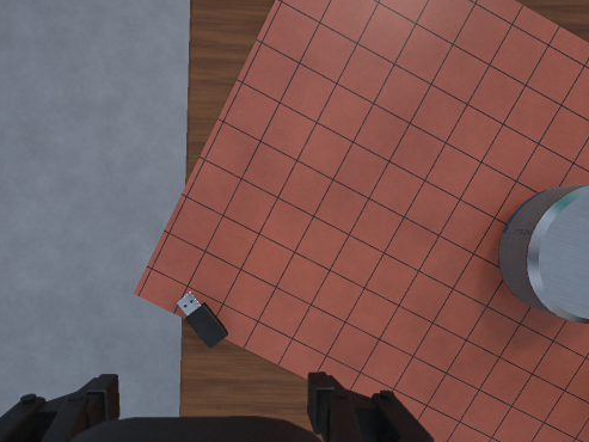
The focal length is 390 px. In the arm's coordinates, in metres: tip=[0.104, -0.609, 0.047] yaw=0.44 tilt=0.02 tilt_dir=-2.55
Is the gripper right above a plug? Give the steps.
Plug: at (202, 319)
Where the gripper would land: (227, 311)
Error right in the image ≈ -0.016 m
Error up in the image ≈ -0.004 m
Image right, in the arm's axes = (cos(yaw), sin(yaw)) = (cos(0.44), sin(0.44)) = (0.905, 0.426)
Image up, in the arm's axes = (-sin(yaw), cos(yaw)) = (-0.426, 0.905)
Move = error right × image right + error up × image up = -0.016 × (0.905, 0.426) + (-0.004) × (-0.426, 0.905) = (-0.013, -0.010) m
Goal = tip + move = (0.104, -0.609) + (-0.013, -0.010) = (0.091, -0.619) m
Length of the move = √((-0.013)² + (-0.010)²) = 0.016 m
Lined up (within 0.02 m)? 0.016 < 0.02, so yes
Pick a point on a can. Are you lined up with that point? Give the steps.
Can: at (569, 252)
Where the gripper would land: (227, 311)
Error right in the image ≈ 0.204 m
Error up in the image ≈ 0.043 m
Image right, in the arm's axes = (cos(yaw), sin(yaw)) = (cos(0.44), sin(0.44)) = (0.905, 0.426)
Image up, in the arm's axes = (-sin(yaw), cos(yaw)) = (-0.426, 0.905)
Move = error right × image right + error up × image up = 0.204 × (0.905, 0.426) + 0.043 × (-0.426, 0.905) = (0.166, 0.126) m
Goal = tip + move = (0.104, -0.609) + (0.166, 0.126) = (0.270, -0.483) m
Length of the move = √(0.166² + 0.126²) = 0.208 m
Lined up (within 0.02 m)? 0.208 ≥ 0.02, so no
